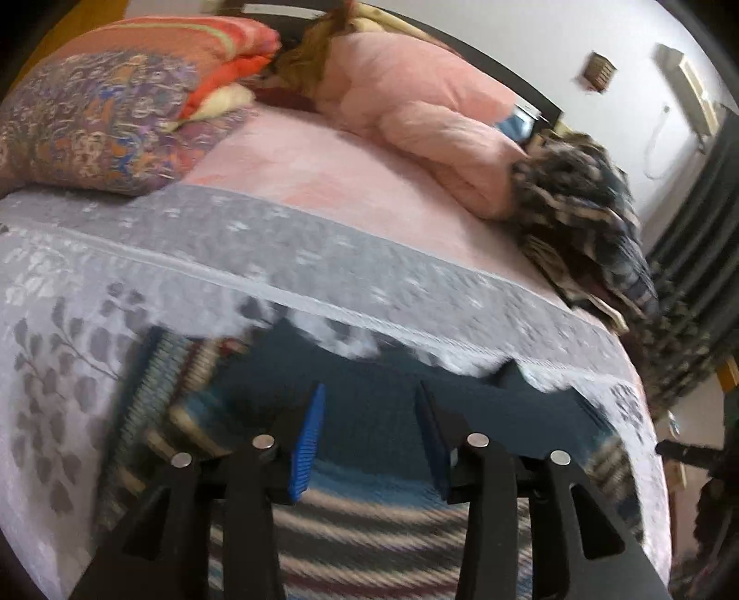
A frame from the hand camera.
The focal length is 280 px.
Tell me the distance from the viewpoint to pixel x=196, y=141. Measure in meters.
About 0.309 meters.
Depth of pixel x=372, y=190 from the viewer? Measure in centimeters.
About 46.1 centimeters.
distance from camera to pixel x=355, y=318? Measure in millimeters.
About 262 millimeters.
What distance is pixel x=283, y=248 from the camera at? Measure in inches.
About 11.1 inches.
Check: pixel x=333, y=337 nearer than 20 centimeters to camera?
No.
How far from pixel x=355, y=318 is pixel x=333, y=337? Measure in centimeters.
About 3.4 centimeters.
